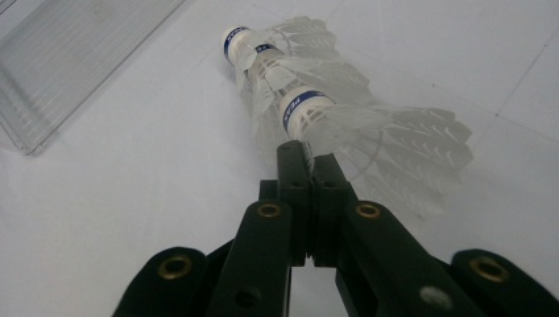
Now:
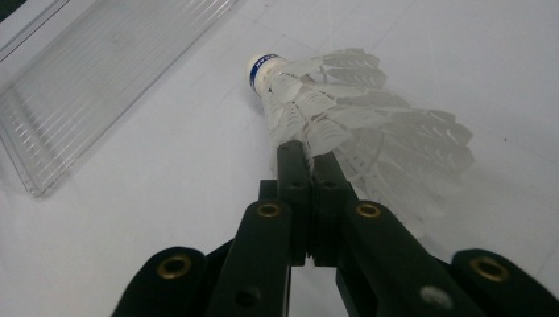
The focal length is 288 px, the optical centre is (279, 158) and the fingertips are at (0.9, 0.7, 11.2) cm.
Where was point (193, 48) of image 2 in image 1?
[171, 18]
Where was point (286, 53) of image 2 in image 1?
[255, 23]
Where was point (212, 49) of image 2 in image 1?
[189, 19]
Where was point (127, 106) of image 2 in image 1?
[111, 71]
